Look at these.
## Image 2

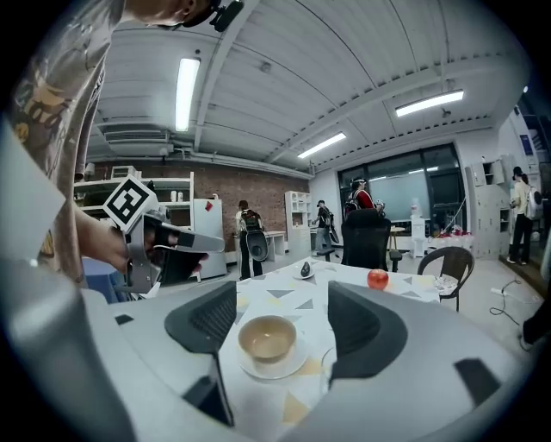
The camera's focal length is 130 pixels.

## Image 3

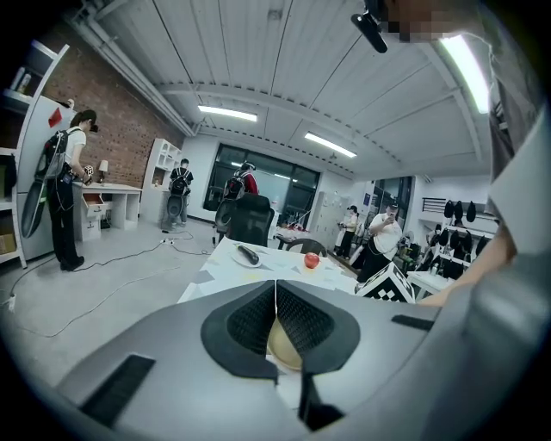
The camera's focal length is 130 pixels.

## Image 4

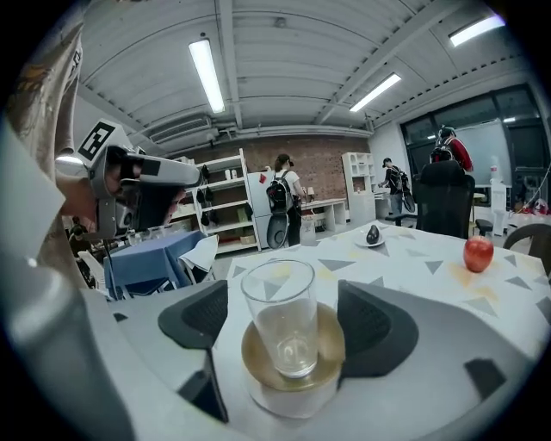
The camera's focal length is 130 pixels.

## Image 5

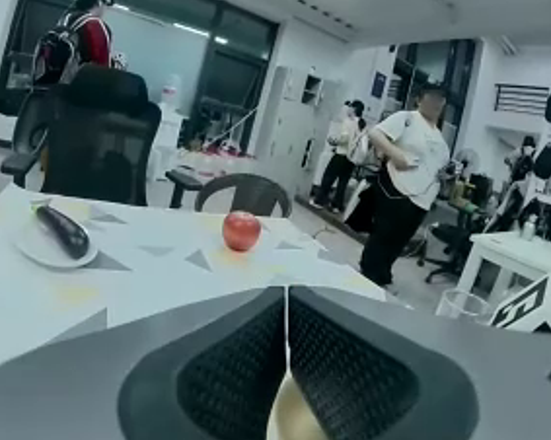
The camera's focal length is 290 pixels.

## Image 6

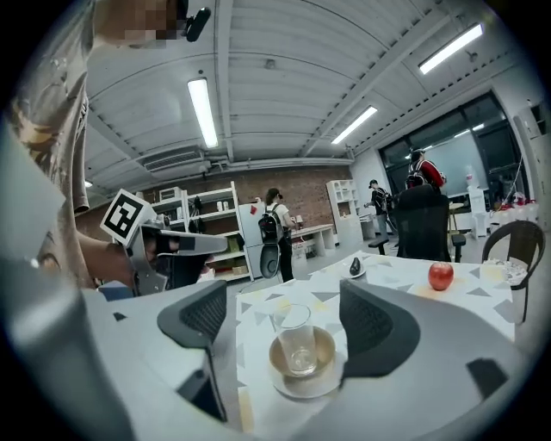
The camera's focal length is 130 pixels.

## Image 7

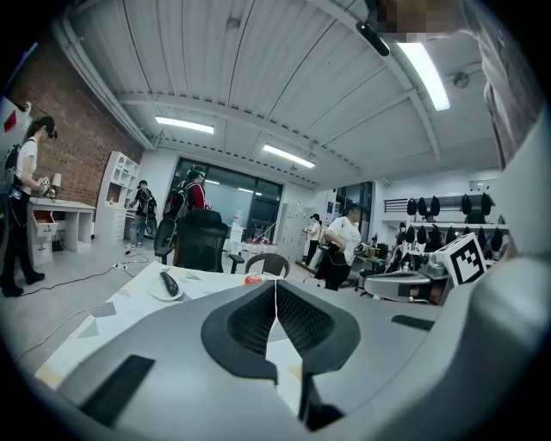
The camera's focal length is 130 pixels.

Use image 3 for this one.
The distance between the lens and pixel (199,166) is 3.5 m.
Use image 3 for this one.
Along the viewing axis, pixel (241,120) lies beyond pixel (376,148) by 0.5 m.
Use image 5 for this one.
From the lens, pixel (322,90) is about 3.9 m away.
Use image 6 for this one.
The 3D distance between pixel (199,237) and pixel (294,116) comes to 2.7 m.
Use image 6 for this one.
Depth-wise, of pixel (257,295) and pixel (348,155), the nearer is pixel (257,295).
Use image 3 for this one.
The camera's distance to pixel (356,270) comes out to 2.6 m.
